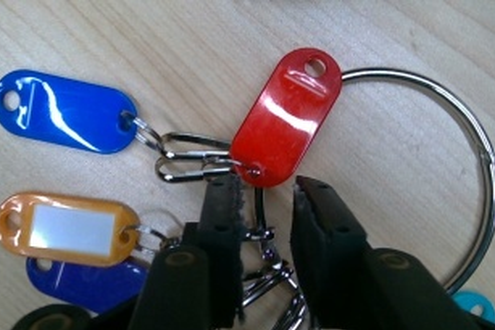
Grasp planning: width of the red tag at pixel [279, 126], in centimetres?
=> About 2.1 cm.
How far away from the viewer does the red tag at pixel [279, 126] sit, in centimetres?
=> About 10.9 cm.
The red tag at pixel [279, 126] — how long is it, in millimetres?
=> About 46 mm.
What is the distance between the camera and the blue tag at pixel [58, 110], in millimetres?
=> About 112 mm.
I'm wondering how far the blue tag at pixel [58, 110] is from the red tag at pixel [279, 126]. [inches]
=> About 2.8 in.
